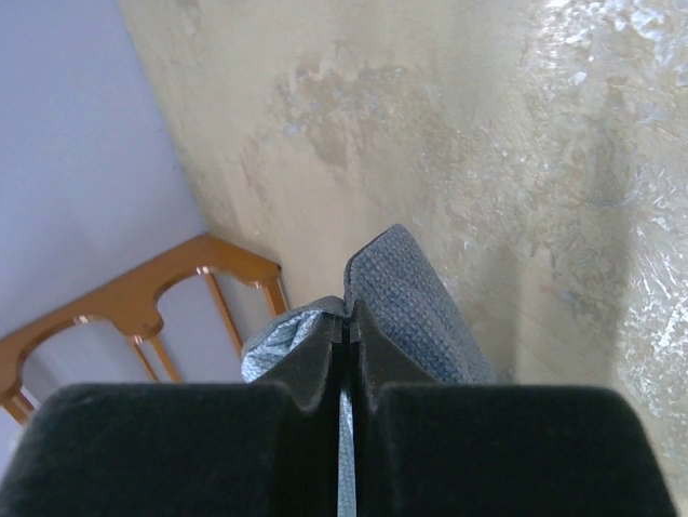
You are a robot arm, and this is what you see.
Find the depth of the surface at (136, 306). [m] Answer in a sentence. The surface at (136, 306) has a depth from the camera of 0.491m.
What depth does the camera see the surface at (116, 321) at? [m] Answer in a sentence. The depth of the surface at (116, 321) is 0.473m.
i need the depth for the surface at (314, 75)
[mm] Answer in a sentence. The distance from the camera to the surface at (314, 75) is 321mm.
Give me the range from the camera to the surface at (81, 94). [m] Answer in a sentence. From the lens, the surface at (81, 94) is about 0.473m away.
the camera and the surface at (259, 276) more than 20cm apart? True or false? true
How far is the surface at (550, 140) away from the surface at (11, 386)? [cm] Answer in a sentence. Measured in 3D, the distance from the surface at (550, 140) to the surface at (11, 386) is 51.0cm.
